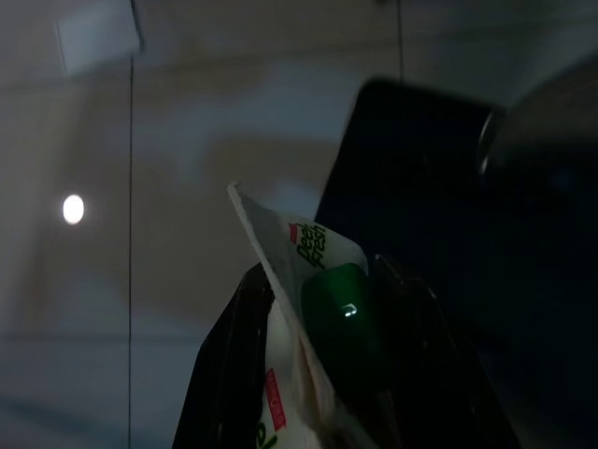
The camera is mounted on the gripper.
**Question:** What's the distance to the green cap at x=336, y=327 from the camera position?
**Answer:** ~8.2 centimeters

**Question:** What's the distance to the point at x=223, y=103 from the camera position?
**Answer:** ~83.5 centimeters

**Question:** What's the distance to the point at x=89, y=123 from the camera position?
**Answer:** ~86.6 centimeters

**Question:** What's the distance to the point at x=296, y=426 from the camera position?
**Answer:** ~6.8 centimeters

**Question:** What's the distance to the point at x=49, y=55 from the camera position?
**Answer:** ~89.8 centimeters

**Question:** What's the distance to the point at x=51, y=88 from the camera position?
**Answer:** ~89.2 centimeters

